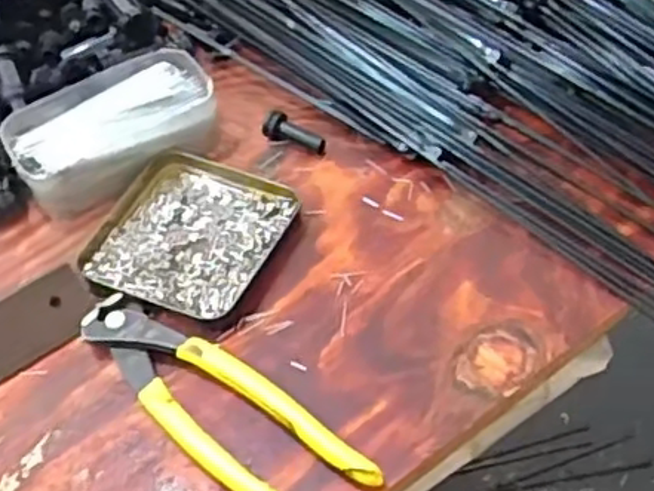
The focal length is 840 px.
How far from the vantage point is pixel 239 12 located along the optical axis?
555mm

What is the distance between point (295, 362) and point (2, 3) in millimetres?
353

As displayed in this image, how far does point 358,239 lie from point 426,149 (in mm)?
67

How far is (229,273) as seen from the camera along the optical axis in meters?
0.444

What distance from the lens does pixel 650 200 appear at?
0.447 m

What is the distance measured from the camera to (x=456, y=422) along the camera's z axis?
38.4 cm

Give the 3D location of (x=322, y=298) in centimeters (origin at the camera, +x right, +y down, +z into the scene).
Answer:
(-0.2, 2.8, 43.4)

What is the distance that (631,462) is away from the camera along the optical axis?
1.098 metres

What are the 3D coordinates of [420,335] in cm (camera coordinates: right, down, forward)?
(4.6, 4.5, 41.3)

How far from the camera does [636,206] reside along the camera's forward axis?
1.467 feet

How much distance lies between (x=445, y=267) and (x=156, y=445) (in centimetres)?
16.8

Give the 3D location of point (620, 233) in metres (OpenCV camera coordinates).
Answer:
(0.154, -0.006, 0.435)

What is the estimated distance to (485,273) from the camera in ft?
1.418

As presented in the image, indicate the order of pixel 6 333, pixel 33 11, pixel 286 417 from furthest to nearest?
pixel 33 11
pixel 6 333
pixel 286 417

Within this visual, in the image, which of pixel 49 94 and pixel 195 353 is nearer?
pixel 195 353

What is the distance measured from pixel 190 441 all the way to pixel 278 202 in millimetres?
148

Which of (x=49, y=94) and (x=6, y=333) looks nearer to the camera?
(x=6, y=333)

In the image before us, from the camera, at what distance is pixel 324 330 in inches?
16.62

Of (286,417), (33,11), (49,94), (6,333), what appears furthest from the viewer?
(33,11)

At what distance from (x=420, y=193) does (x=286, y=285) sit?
0.310 ft

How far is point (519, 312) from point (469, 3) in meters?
0.217

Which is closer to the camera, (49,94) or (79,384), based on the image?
(79,384)

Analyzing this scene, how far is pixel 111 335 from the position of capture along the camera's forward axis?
1.369ft
